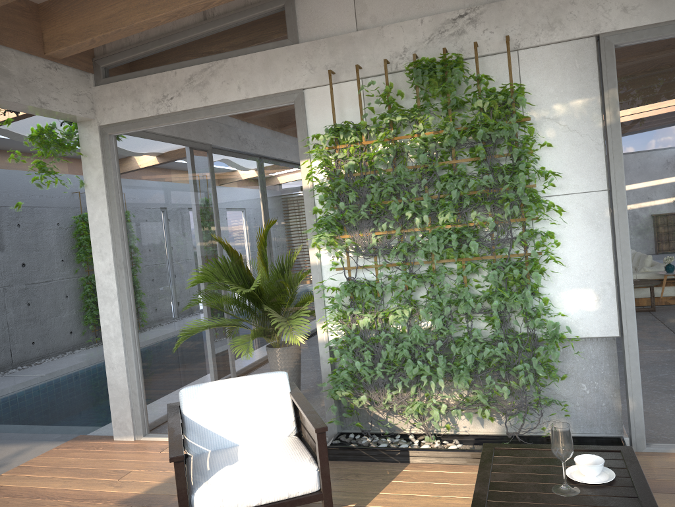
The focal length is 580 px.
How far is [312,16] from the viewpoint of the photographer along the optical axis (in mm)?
4239

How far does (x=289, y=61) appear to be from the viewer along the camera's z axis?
428cm

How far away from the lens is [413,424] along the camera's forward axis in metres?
4.07

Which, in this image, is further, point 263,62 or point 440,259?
point 263,62

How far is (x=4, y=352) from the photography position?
8758mm

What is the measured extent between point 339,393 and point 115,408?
6.95 feet

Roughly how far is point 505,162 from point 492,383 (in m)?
1.43

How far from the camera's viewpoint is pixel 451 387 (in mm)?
3965

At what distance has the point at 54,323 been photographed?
382 inches

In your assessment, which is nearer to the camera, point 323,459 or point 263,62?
point 323,459

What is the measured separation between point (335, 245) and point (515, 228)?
48.6 inches

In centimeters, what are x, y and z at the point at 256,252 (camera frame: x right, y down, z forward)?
(-63, -1, 453)

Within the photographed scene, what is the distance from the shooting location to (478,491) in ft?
8.34

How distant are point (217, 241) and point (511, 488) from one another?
2.91 m

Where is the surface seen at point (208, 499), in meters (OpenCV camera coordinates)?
(-0.64, 1.22, 2.90)

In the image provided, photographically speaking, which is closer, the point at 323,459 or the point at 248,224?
the point at 323,459

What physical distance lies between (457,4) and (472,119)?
772mm

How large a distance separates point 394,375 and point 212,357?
154 centimetres

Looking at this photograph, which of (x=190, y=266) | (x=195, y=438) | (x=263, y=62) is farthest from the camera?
(x=190, y=266)

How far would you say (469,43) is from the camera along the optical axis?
12.7 feet

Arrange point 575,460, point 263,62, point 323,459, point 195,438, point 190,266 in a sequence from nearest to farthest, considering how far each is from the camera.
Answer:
point 575,460 < point 323,459 < point 195,438 < point 263,62 < point 190,266

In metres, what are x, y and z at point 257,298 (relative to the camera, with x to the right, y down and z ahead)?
(-0.62, 0.35, 4.55)

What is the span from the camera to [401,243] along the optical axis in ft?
12.9
